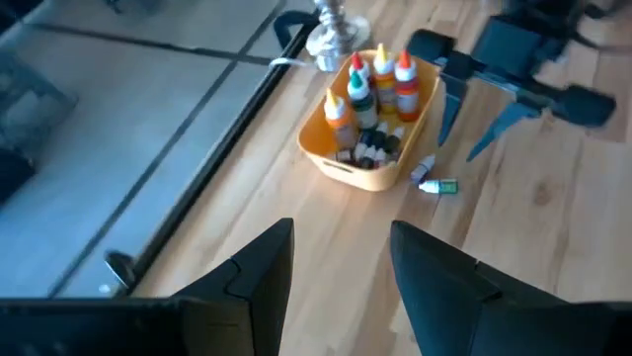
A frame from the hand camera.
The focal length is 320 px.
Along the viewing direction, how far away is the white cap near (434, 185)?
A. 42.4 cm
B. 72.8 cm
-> A.
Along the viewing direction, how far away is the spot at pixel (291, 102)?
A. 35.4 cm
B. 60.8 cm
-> B.
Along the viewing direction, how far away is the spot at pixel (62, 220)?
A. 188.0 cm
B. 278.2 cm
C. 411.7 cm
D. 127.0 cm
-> A.
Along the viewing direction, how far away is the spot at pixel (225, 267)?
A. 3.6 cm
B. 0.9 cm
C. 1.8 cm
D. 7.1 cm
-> D.
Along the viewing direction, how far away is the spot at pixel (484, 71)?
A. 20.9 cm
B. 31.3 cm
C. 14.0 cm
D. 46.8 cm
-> B.
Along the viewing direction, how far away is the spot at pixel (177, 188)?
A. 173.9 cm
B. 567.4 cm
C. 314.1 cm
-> A.
